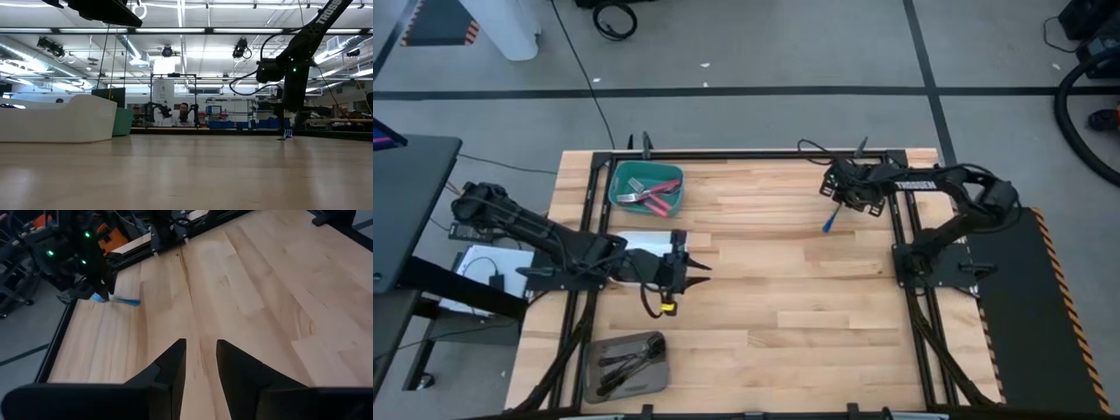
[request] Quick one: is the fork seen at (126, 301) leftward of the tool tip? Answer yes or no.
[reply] Yes
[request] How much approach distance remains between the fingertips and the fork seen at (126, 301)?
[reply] 15.9 inches
